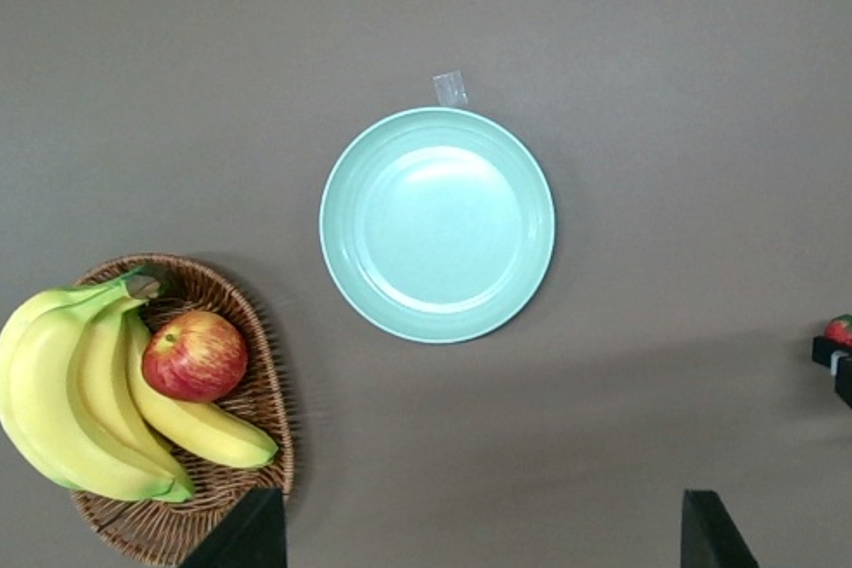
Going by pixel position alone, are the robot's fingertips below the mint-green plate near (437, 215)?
Yes.
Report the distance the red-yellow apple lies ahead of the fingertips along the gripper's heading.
Approx. 35.9 centimetres.
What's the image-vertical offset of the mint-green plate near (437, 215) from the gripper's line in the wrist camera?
5.5 centimetres up.
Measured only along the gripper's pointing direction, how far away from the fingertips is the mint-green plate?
Approx. 42.2 centimetres.
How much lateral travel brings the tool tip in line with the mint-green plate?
6.9 centimetres to the left.
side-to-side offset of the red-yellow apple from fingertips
25.4 centimetres to the left.
